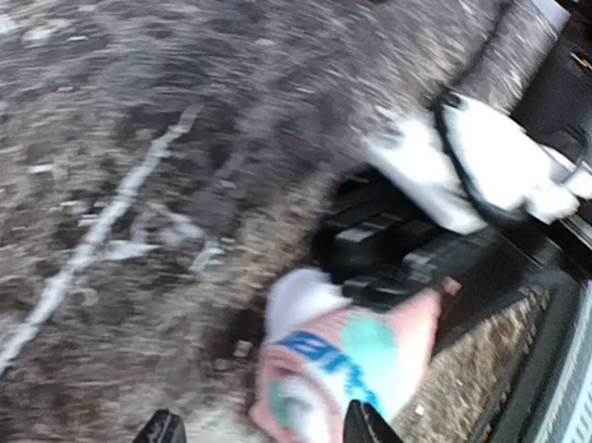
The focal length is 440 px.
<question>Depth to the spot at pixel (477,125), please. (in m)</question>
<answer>~0.119 m</answer>
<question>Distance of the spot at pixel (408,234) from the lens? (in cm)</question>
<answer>~10.0 cm</answer>
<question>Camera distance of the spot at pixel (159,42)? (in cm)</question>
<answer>~22.4 cm</answer>
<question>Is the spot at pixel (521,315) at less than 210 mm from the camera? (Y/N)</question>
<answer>N</answer>
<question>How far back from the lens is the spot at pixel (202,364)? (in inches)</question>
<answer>~7.0 in</answer>
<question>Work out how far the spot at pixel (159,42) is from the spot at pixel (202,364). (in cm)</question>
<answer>~17.3 cm</answer>
